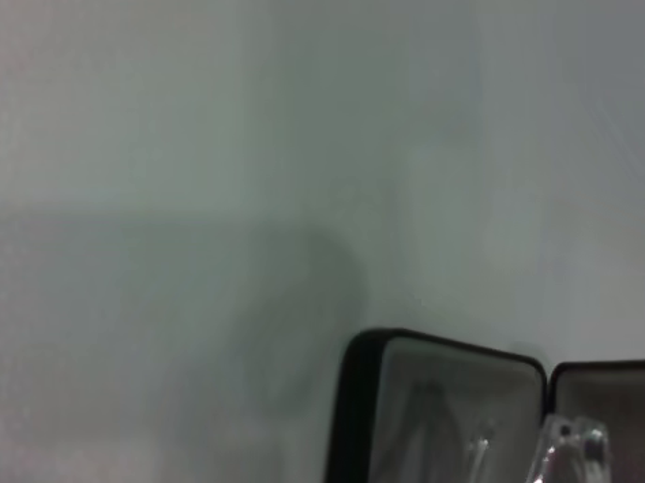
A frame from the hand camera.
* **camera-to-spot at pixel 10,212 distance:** 172 millimetres
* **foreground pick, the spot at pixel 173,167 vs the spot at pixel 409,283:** The spot at pixel 173,167
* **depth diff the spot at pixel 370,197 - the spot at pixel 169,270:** 37 millimetres
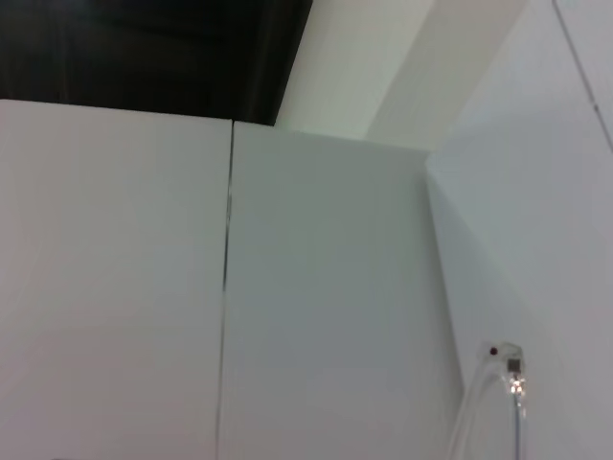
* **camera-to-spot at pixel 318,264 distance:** 876 millimetres
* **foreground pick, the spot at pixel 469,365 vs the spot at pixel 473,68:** The spot at pixel 469,365
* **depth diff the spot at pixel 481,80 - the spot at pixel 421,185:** -172 millimetres
